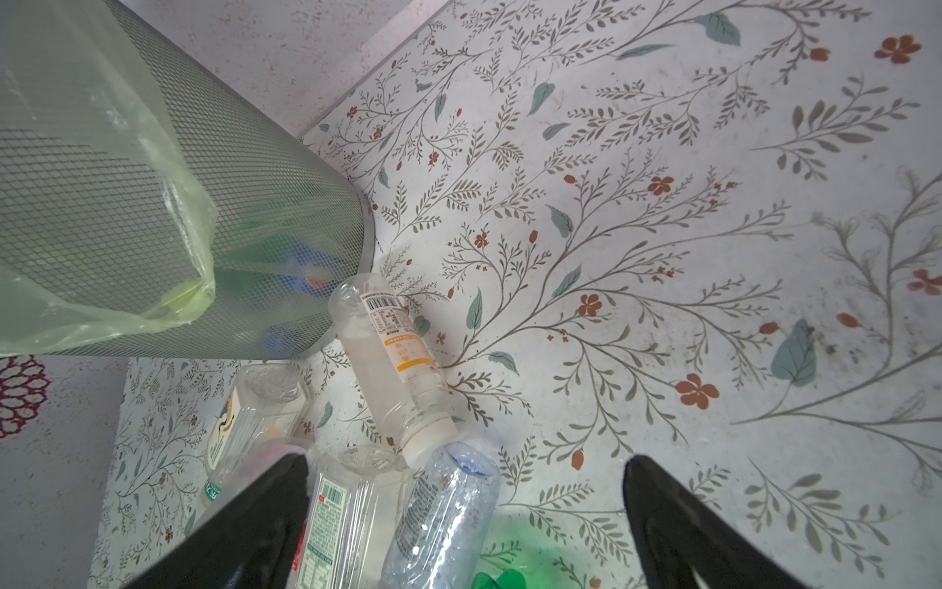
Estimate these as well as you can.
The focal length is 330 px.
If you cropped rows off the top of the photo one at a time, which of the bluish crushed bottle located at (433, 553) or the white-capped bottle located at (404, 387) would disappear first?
the white-capped bottle
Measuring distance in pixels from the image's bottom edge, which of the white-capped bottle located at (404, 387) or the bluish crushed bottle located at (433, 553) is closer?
the bluish crushed bottle
